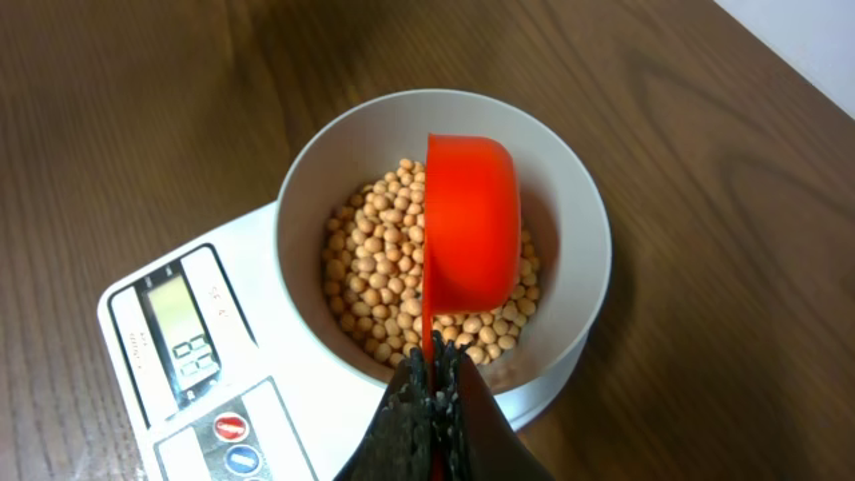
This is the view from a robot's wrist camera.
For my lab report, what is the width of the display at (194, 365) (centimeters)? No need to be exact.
approximately 2cm
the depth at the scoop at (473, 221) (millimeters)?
approximately 126mm
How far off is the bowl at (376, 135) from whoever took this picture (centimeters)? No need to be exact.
approximately 18cm
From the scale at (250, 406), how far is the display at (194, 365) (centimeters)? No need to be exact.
approximately 3cm
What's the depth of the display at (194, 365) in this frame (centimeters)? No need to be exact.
approximately 19cm
